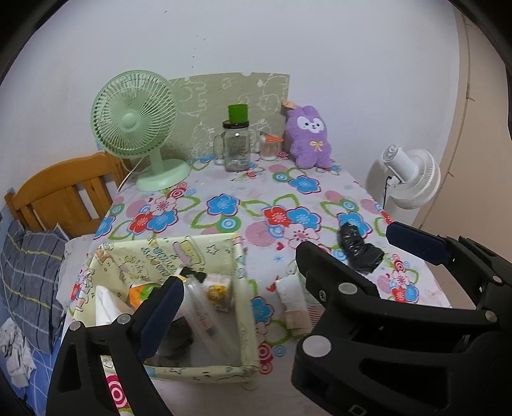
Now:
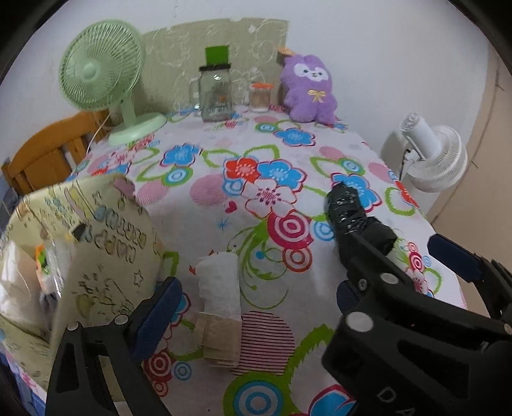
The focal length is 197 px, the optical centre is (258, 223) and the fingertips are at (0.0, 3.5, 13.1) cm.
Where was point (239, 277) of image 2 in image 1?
[301, 288]
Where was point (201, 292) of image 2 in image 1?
[283, 300]
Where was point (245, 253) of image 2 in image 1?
[299, 274]
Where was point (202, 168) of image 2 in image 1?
[247, 217]
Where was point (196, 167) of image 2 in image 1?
[241, 216]
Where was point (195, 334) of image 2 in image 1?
[284, 324]
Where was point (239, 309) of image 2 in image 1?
[306, 305]
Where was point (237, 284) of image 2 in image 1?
[301, 292]
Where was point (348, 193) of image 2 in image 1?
[352, 229]
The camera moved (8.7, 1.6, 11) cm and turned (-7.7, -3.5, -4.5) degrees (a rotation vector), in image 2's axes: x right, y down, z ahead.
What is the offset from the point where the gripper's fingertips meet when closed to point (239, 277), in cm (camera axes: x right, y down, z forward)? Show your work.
In image 1: (301, 288)
Lens distortion: small
With the camera's turn undone = (301, 288) rotated by (7.7, 3.5, 4.5) degrees = (308, 264)
Disparity in x = 308 − 239 = 69 px
Pixels from centre = 308 − 258 = 50 px
Depth = (focal length × move right − pixels from centre × move ahead) / disparity = (197 × 8.7 − 50 × 11) / 69 = (1713.9 − 550) / 69 = 1163.9 / 69 = 16.9 cm
Right of the camera = (x − centre x) × depth / focal length = (239 − 258) × 16.9 / 197 = -1.6 cm
Down from the camera = (y − centre y) × depth / focal length = (277 − 223) × 16.9 / 197 = 4.6 cm
Offset = (right, down, depth) − fingertips = (-1.6, 4.6, 16.9) − (0.0, 3.5, 13.1) = (-1.6, 1.1, 3.8) cm
If I closed now, would that point be between the fingertips? no
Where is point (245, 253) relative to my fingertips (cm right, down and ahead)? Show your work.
In image 1: (299, 274)
Lens distortion: small
With the camera's turn undone = (299, 274) rotated by (7.7, 3.5, 4.5) degrees = (307, 251)
Disparity in x = 307 − 245 = 62 px
Pixels from centre = 307 − 258 = 49 px
Depth = (focal length × move right − pixels from centre × move ahead) / disparity = (197 × 8.7 − 49 × 11) / 62 = (1713.9 − 539) / 62 = 1174.9 / 62 = 19.0 cm
Right of the camera = (x − centre x) × depth / focal length = (245 − 258) × 19.0 / 197 = -1.3 cm
Down from the camera = (y − centre y) × depth / focal length = (253 − 223) × 19.0 / 197 = 2.9 cm
Offset = (right, down, depth) − fingertips = (-1.3, 2.9, 19.0) − (0.0, 3.5, 13.1) = (-1.3, -0.6, 5.9) cm
If I closed now, would that point be between the fingertips? no
